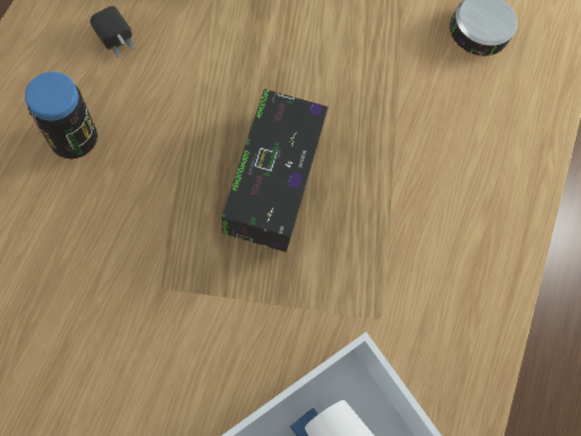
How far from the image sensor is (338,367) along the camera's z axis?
0.752 metres

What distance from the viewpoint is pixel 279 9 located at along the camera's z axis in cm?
90.2

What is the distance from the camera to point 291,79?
0.868 m

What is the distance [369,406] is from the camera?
742 millimetres

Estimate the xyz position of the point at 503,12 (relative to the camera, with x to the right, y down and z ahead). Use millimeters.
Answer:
(290, -281, 891)

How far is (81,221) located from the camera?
0.781m

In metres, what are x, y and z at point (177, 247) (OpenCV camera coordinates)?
(-0.137, 0.036, 0.781)

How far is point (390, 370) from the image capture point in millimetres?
685

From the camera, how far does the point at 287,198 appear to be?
74.6cm

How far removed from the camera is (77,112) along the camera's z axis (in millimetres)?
718

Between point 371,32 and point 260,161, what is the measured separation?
28.4 centimetres
